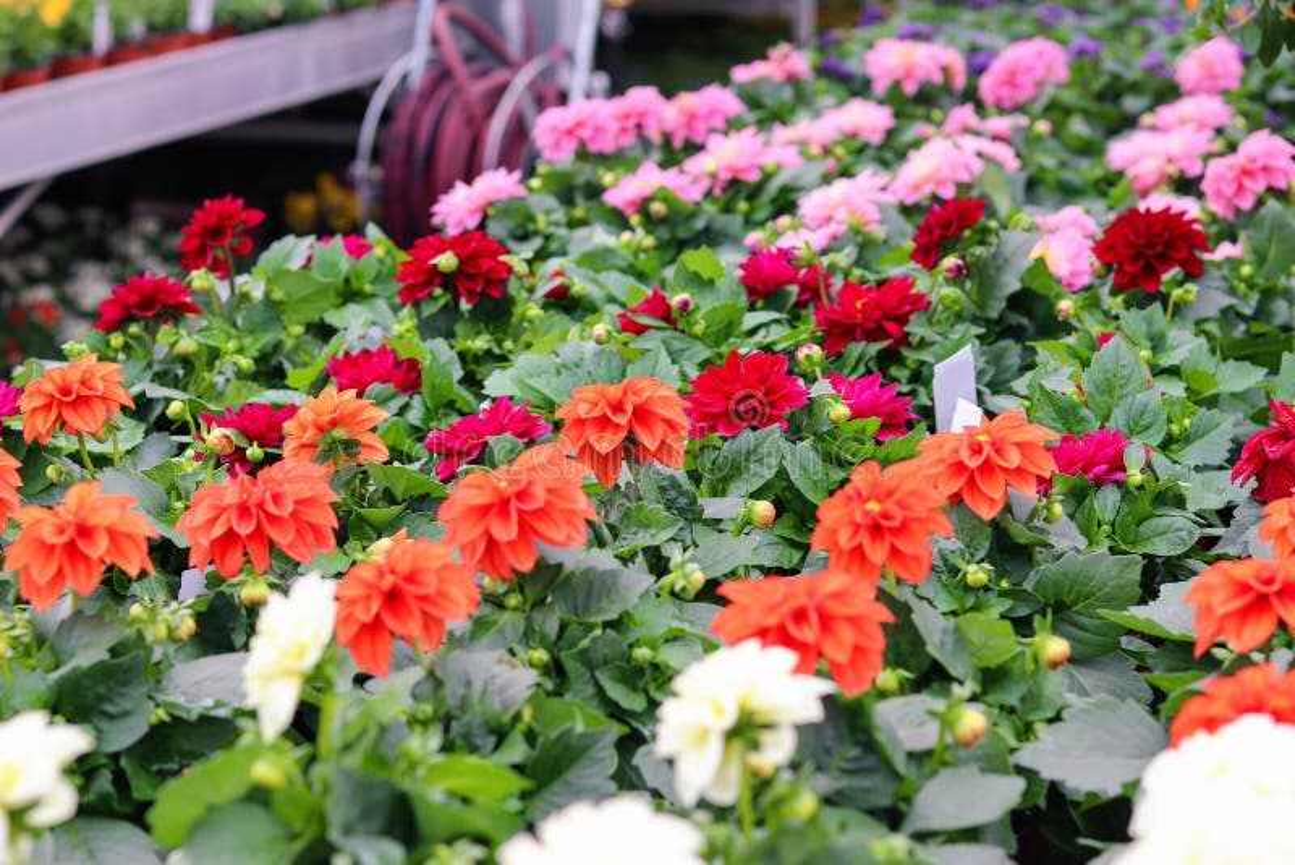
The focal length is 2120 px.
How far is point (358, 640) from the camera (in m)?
0.99
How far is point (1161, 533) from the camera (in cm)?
122.7
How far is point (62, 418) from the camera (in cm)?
128.2
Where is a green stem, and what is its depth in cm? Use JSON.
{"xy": [747, 809], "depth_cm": 90.3}
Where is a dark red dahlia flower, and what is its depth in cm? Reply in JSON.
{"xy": [481, 433], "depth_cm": 126.8}
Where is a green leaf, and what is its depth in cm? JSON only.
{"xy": [1096, 747], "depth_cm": 101.3}
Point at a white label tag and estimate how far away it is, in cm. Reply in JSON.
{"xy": [954, 386], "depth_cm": 132.6}
